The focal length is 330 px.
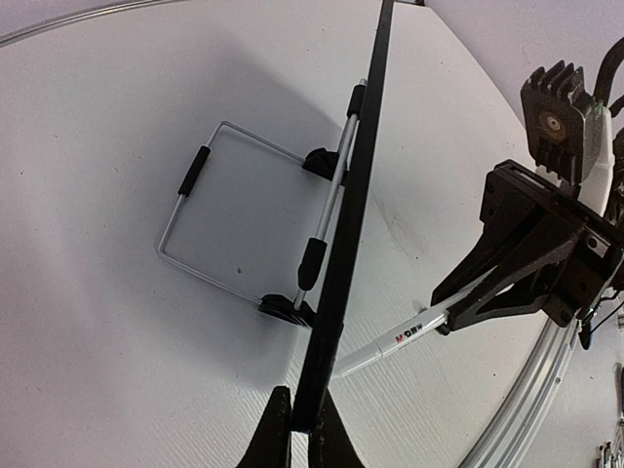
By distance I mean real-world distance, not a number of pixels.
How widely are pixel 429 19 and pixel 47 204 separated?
844 millimetres

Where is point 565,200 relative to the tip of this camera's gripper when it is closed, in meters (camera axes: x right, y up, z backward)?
(0.149, 0.067, -0.054)

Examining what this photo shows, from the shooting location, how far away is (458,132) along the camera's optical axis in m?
0.507

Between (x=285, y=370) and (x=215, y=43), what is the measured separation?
14.97 inches

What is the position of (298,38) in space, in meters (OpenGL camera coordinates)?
(-0.007, 0.275, -0.429)

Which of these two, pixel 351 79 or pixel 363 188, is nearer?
pixel 363 188

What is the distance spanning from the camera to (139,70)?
1.019 feet

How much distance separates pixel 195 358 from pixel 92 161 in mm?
199

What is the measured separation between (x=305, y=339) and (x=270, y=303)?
4.7cm

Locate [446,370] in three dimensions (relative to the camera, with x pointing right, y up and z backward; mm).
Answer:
(164, -163, -334)

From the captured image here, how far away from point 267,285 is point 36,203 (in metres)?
0.224

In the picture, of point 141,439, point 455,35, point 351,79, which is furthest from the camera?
point 455,35

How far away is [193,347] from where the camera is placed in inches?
9.67

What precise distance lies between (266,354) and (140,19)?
42.2 cm

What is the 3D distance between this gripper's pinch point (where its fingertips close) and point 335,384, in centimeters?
21.0

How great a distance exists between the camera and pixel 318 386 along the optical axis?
73 millimetres

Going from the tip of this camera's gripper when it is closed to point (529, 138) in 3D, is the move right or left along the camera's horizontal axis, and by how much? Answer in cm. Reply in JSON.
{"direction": "right", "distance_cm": 10.8}

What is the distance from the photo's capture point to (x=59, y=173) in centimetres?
24.3

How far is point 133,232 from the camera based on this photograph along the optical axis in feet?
0.841

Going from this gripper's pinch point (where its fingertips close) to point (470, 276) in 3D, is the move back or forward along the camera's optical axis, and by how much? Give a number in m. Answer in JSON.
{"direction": "forward", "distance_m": 0.060}

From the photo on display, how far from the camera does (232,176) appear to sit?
0.312 metres

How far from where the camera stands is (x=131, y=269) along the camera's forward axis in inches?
9.68

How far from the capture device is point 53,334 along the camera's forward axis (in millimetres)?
201

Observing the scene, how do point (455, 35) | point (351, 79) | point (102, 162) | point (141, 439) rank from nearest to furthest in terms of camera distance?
1. point (141, 439)
2. point (102, 162)
3. point (351, 79)
4. point (455, 35)

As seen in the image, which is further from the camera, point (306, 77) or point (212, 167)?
point (306, 77)

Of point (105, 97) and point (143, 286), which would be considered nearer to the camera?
point (143, 286)

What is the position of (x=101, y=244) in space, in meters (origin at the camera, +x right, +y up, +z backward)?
(-0.168, -0.014, -0.242)
